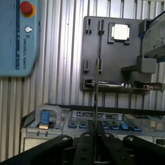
**which is deeper the grey holder tray at <91, 51> or the surface at <20, 150>**
The grey holder tray at <91, 51>.

**How much distance lies between the pendant at <5, 34> and the grey holder tray at <91, 51>, point to point in cm?**
23.5 cm.

**the surface at <41, 133> vs the pendant at <5, 34>, which is further away**
The pendant at <5, 34>.

**How far off is the surface at <124, 112> from whoever took this picture in cm?**
38.3 cm.

**between the surface at <30, 146> and the surface at <31, 101> which is further from camera**
The surface at <31, 101>.

**How far does the camera sit from the surface at <56, 77> in cm?**
39.7 cm.

